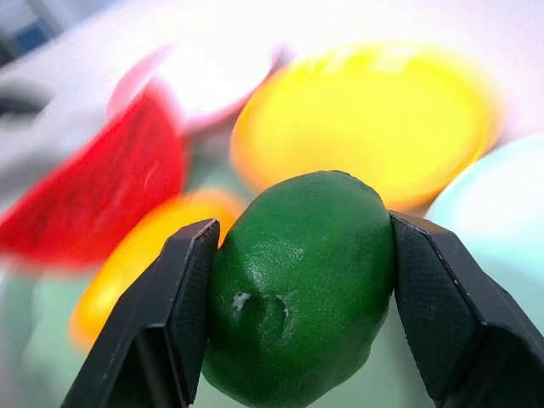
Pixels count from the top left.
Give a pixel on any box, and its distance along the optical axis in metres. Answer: No box in view, so I can't say.
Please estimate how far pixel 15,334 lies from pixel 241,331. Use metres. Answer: It's about 0.241 m.
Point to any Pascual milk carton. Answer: I can't spot any Pascual milk carton.
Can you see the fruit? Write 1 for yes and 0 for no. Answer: 1
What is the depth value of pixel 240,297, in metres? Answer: It's about 0.076 m away.
